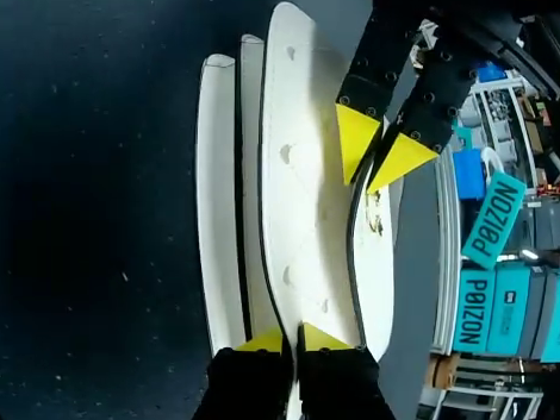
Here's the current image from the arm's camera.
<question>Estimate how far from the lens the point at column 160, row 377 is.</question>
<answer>About 0.092 metres</answer>
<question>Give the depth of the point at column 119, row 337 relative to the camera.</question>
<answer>About 0.084 metres</answer>
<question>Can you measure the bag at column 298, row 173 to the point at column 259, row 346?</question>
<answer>About 0.070 metres</answer>
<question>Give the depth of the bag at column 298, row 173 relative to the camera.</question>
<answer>About 0.103 metres</answer>
